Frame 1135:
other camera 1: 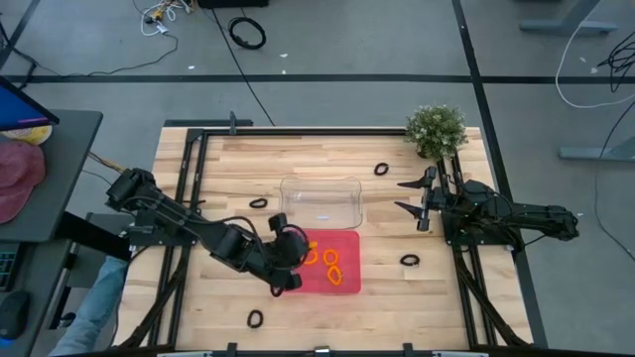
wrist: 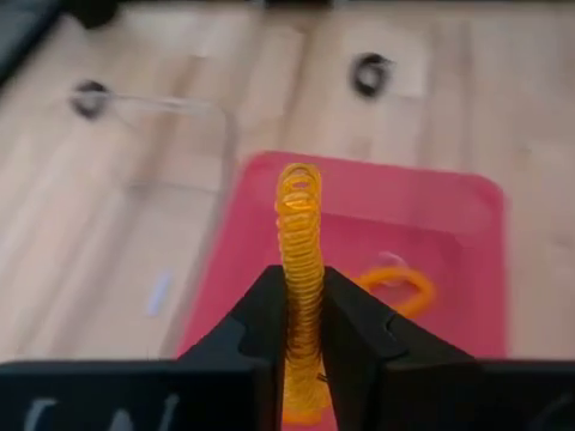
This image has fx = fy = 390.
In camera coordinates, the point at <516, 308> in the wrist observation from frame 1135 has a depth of 31.0 cm.
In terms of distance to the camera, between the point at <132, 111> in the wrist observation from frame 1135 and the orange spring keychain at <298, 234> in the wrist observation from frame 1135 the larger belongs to the point at <132, 111> in the wrist observation from frame 1135.
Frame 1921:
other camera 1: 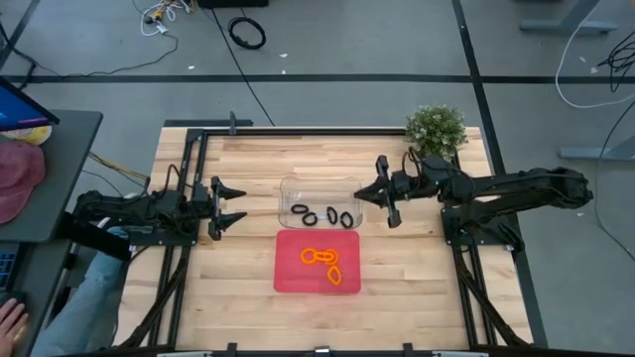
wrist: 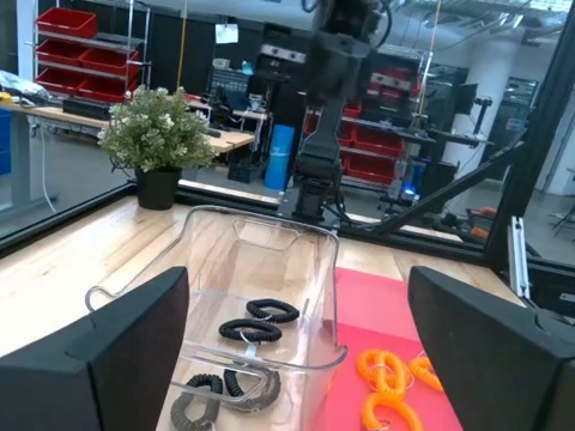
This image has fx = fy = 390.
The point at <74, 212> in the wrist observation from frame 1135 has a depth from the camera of 39.0 cm.
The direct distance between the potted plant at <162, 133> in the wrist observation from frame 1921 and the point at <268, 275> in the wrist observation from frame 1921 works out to 31.2 cm.
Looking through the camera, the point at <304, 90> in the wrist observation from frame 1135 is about 45.3 cm away.
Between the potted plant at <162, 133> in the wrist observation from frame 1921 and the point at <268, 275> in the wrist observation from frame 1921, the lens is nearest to the point at <268, 275> in the wrist observation from frame 1921.
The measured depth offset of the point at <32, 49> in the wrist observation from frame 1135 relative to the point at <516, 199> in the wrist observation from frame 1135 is 18.7 cm.
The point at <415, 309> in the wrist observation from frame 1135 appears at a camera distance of 30.8 cm.
